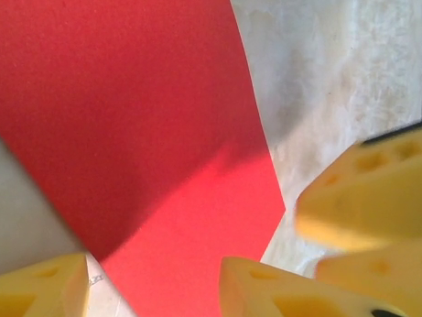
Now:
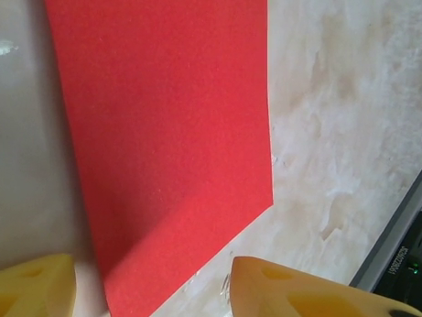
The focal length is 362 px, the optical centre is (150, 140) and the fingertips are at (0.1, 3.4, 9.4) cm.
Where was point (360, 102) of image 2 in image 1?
[324, 168]
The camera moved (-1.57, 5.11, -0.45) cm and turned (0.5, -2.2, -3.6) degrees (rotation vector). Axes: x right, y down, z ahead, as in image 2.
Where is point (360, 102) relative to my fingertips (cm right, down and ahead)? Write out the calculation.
Same point in image 1: (324, 168)
Lens distortion: small
Without the rotation = (324, 168) rotated by (-0.5, 2.2, 3.6) degrees = (339, 183)
Shift in y = 183 - 102 = 81 px
Pixels from centre = 183 - 140 = 43 px
Depth = (focal length * move down - pixels from centre * move ahead) / shift = (362 * 5.11 - 43 * (-0.45)) / 81 = (1849.82 - (-19.35)) / 81 = 1869.17 / 81 = 23.1 cm
Right of the camera = (x - centre x) * depth / focal length = (360 - 150) * 23.1 / 362 = 13.4 cm
Down from the camera = (y - centre y) * depth / focal length = (102 - 140) * 23.1 / 362 = -2.4 cm
Offset = (right, down, depth) - fingertips = (13.4, -2.4, 23.1) - (0.1, 3.4, 9.4) = (13.3, -5.8, 13.7) cm
Between the fingers? no
